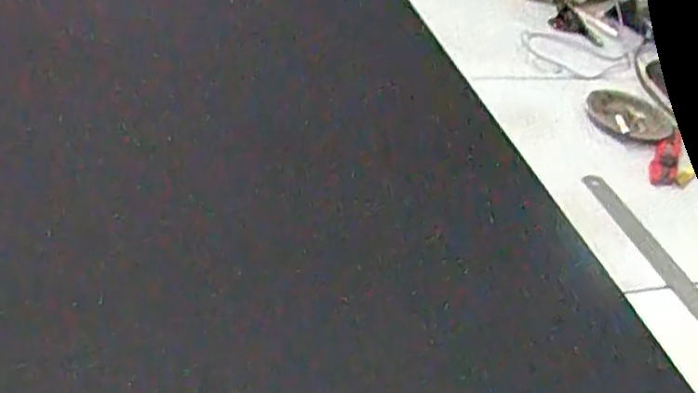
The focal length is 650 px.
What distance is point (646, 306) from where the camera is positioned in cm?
63.3

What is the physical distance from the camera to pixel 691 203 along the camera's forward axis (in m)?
0.790

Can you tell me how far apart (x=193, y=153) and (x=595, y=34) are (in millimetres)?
833

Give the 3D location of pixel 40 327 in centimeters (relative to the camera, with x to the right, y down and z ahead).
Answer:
(-20.7, 8.8, 43.2)

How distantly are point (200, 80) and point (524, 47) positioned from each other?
0.704 m

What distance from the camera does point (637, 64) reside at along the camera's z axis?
100.1 cm

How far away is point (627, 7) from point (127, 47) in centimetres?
98.3

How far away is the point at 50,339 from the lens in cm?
44.1

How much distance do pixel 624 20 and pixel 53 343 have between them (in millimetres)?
1011

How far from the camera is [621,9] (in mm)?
1096

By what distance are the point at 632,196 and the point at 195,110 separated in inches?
21.89

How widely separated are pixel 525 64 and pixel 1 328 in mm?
786

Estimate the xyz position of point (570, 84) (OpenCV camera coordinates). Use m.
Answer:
(0.318, -0.160, 0.923)

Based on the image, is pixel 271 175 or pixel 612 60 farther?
pixel 612 60

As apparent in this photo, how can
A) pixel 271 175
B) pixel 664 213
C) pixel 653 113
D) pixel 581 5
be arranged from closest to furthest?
pixel 271 175
pixel 664 213
pixel 653 113
pixel 581 5

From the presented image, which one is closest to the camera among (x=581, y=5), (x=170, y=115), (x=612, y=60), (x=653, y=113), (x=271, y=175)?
(x=170, y=115)

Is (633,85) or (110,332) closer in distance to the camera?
(110,332)

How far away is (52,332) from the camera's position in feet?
1.445

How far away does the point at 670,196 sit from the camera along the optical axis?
787mm

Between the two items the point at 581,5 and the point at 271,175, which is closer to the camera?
the point at 271,175

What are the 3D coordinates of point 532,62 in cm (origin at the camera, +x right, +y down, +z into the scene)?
(27.7, -20.1, 97.1)

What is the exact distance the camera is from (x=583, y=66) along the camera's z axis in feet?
3.205

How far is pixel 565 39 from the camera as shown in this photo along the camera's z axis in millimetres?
1068
